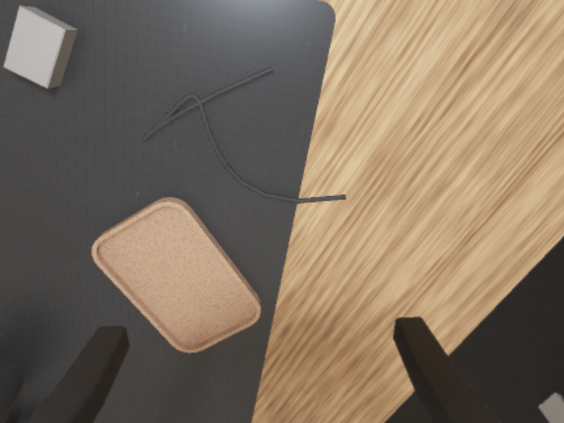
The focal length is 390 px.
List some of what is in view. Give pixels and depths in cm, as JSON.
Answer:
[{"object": "tray", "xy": [178, 276], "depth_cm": 40.6}, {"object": "block", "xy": [39, 47], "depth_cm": 29.4}]

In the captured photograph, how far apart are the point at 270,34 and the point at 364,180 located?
6.10 inches

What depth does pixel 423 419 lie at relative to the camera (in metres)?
1.65

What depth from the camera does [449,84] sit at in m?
0.34

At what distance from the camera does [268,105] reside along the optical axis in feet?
1.12

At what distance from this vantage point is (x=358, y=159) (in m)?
0.36

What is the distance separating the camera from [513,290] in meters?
1.39

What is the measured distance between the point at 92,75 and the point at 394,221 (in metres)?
0.30

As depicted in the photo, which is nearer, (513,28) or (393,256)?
(513,28)

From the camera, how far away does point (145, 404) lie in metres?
0.48

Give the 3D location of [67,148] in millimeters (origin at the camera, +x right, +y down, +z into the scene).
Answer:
(-191, -56, 350)

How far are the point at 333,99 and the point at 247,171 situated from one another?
10.1 centimetres

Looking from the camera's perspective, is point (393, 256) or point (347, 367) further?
point (347, 367)

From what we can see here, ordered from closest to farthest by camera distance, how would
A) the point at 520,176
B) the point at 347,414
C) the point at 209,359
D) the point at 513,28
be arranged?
the point at 513,28
the point at 520,176
the point at 209,359
the point at 347,414

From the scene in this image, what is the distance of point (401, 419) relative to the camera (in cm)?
164.3

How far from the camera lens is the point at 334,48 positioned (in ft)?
1.06

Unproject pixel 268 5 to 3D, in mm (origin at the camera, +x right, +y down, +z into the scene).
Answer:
(-11, -163, 309)

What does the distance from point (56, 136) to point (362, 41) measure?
27.5cm
